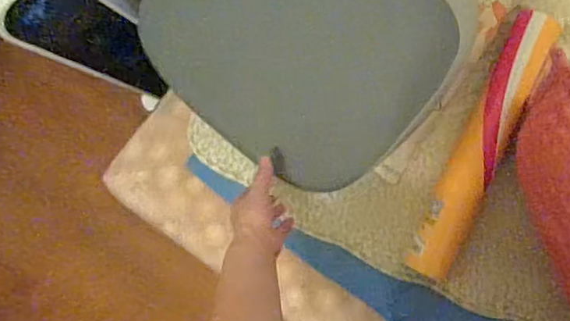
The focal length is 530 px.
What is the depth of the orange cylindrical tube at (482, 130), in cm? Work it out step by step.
Opposite edges: (543, 12), (421, 276)
Physical size ≈ 41.6 cm
Size in the image = √((543 − 421)² + (276 − 12)²) = 291 px
Distance from the camera = focal length × physical size ÷ size in the image = 530 × 41.6 ÷ 291 = 75.8 cm
